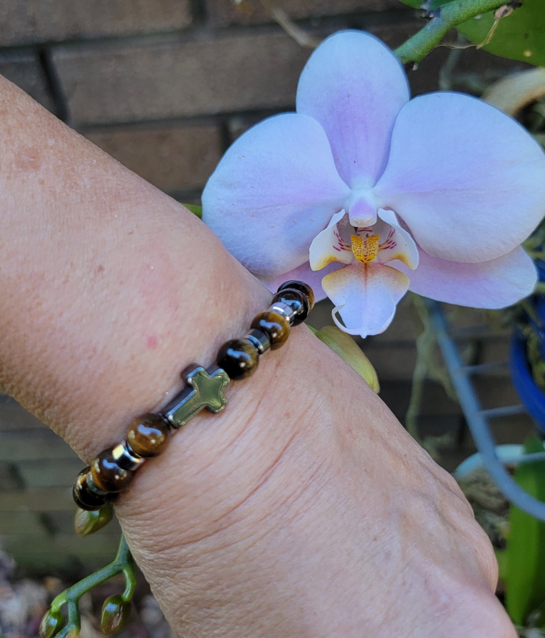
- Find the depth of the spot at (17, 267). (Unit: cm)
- 16.4 centimetres
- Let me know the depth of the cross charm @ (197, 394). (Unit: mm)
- 165 millimetres
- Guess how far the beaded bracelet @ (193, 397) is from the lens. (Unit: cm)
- 16.5 centimetres
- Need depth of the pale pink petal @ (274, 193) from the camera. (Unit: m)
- 0.189 metres
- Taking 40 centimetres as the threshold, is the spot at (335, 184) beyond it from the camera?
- no
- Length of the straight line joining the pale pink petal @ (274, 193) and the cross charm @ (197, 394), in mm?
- 56 millimetres
